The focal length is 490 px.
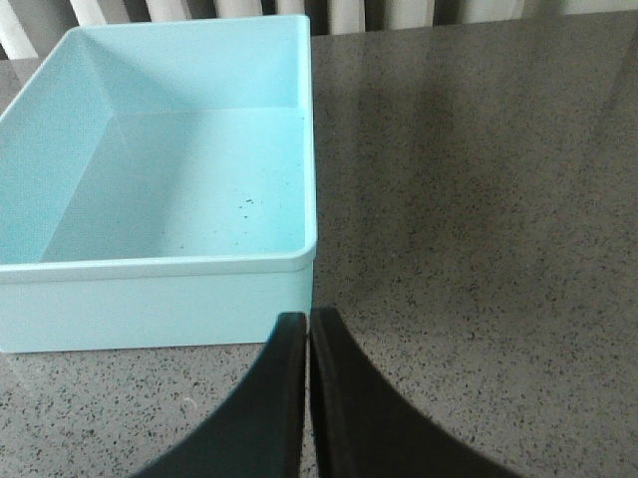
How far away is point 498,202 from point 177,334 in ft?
0.919

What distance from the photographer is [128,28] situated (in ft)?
1.561

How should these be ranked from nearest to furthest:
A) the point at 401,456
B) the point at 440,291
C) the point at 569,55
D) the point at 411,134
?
1. the point at 401,456
2. the point at 440,291
3. the point at 411,134
4. the point at 569,55

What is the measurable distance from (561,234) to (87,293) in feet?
1.129

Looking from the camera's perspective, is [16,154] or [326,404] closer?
[326,404]

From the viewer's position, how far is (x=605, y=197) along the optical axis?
418mm

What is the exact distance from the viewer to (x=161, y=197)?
44.4 centimetres

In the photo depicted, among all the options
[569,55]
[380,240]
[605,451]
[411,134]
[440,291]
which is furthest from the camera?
[569,55]

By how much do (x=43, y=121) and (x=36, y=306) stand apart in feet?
0.637

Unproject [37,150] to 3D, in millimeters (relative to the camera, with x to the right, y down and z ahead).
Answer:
(-230, -54, 402)

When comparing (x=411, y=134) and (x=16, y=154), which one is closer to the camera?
(x=16, y=154)

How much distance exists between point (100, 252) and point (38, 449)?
0.153 metres

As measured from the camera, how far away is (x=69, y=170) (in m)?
0.448

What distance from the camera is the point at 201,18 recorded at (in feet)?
2.152

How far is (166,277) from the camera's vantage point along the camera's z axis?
265 mm

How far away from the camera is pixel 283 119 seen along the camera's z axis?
1.709ft

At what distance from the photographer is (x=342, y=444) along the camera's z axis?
2.67 inches

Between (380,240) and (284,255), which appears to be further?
(380,240)

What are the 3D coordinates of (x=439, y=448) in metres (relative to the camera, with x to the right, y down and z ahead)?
(0.016, 0.030, 0.064)

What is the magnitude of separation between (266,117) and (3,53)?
1.322ft

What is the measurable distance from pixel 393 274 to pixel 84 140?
1.067ft

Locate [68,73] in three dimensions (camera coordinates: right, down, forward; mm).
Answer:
(-233, -133, 456)

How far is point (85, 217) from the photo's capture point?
1.406ft
